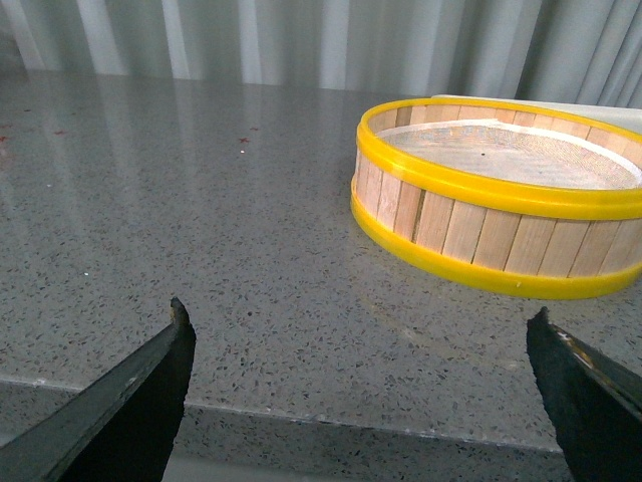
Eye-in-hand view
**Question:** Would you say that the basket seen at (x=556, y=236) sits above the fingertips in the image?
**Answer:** Yes

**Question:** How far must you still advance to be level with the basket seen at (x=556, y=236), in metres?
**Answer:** Approximately 0.107 m

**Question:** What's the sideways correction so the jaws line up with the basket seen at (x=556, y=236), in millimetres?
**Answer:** Right 116 mm

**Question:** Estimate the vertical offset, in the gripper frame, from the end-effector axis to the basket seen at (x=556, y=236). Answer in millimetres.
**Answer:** Down 31 mm

